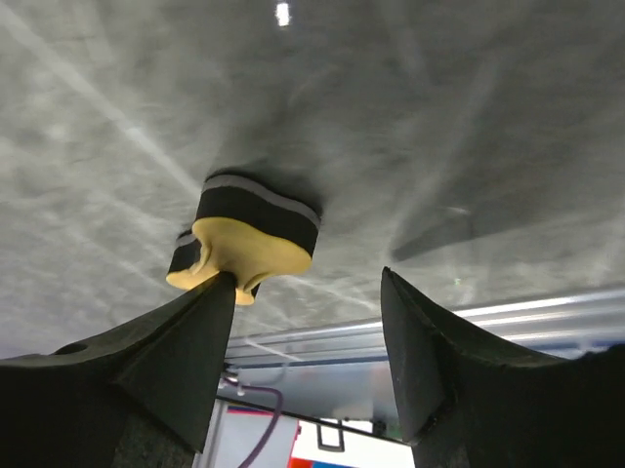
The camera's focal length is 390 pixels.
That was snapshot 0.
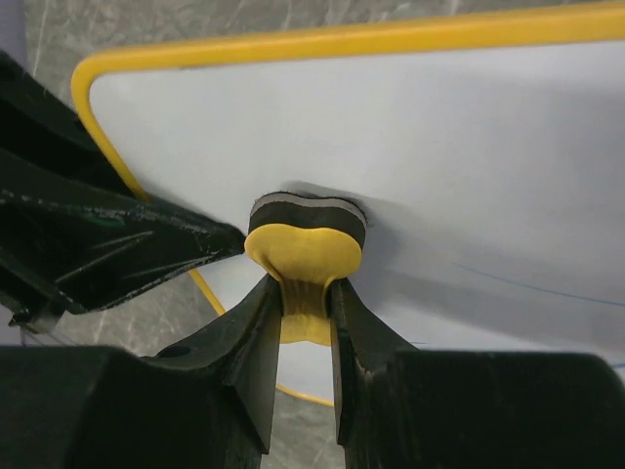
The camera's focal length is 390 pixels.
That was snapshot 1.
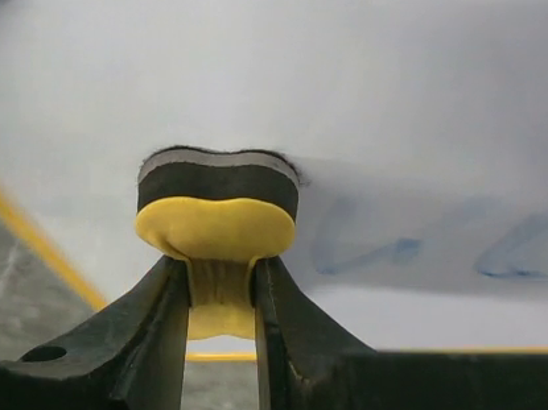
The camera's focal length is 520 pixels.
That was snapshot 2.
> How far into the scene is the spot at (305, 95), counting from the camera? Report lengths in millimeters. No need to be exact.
109 mm
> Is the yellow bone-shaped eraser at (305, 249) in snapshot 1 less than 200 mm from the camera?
yes
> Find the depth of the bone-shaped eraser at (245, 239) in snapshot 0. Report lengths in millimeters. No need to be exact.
119 mm
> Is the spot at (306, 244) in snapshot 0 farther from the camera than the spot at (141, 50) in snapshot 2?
yes
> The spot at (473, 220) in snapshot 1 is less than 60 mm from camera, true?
no
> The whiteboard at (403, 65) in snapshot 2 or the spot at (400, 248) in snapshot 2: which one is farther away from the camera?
the spot at (400, 248) in snapshot 2
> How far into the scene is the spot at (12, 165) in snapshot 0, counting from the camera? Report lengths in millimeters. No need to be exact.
130 mm
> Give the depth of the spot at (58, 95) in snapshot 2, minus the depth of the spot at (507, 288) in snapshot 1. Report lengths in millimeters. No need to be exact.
-22 mm
